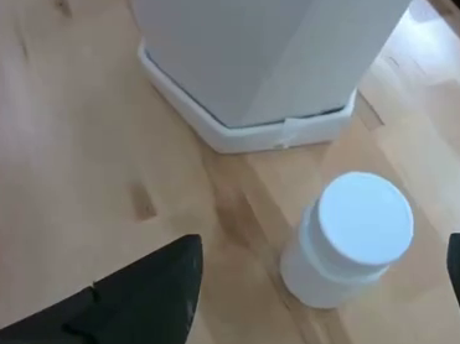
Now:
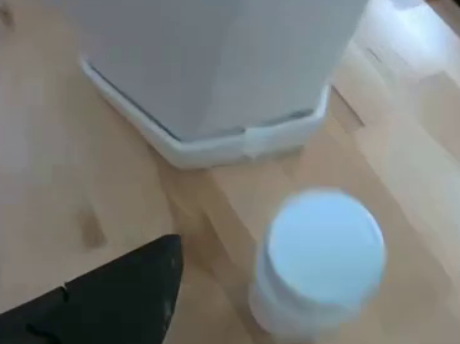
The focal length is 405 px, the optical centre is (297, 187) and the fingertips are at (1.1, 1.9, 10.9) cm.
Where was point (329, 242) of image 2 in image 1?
[370, 215]
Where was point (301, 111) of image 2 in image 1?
[334, 107]
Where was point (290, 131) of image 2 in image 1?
[322, 125]
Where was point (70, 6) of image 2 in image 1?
[149, 2]
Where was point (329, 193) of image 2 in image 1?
[368, 176]
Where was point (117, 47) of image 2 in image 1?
[184, 40]
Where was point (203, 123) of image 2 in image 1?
[250, 111]
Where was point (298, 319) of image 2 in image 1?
[335, 283]
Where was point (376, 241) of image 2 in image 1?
[407, 218]
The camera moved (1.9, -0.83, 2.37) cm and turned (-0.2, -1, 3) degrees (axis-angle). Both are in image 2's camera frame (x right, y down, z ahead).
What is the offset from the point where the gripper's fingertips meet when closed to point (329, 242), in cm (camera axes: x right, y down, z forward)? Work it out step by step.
Match in image 1: (370, 215)
Lens distortion: small
Corrected for the turn = (370, 215) rotated by (0.2, 1, -3) degrees = (379, 210)
Disparity in x = 379 - 329 = 50 px
Pixels from centre = 379 - 297 = 82 px
Depth = (focal length * move right - pixels from centre * move ahead) / disparity = (405 * 1.9 - 82 * 2.37) / 50 = (769.5 - 194.34) / 50 = 575.16 / 50 = 11.5 cm
Right of the camera = (x - centre x) * depth / focal length = (329 - 297) * 11.5 / 405 = 0.9 cm
Down from the camera = (y - centre y) * depth / focal length = (242 - 187) * 11.5 / 405 = 1.6 cm
Offset = (right, down, depth) - fingertips = (0.9, 1.6, 11.5) - (1.1, 1.9, 10.9) = (-0.2, -0.3, 0.6) cm
Would the fingertips close on that exact spot? maybe
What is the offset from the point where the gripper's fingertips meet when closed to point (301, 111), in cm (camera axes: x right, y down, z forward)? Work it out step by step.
Match in image 1: (334, 107)
Lens distortion: small
Corrected for the turn = (334, 107) rotated by (0.2, 1, -3) degrees = (337, 103)
Disparity in x = 337 - 301 = 36 px
Pixels from centre = 337 - 297 = 40 px
Depth = (focal length * move right - pixels from centre * move ahead) / disparity = (405 * 1.9 - 40 * 2.37) / 36 = (769.5 - 94.8) / 36 = 674.7 / 36 = 18.7 cm
Right of the camera = (x - centre x) * depth / focal length = (301 - 297) * 18.7 / 405 = 0.2 cm
Down from the camera = (y - centre y) * depth / focal length = (111 - 187) * 18.7 / 405 = -3.5 cm
Offset = (right, down, depth) - fingertips = (0.2, -3.5, 18.7) - (1.1, 1.9, 10.9) = (-0.9, -5.4, 7.8) cm
Would the fingertips close on that exact spot? no
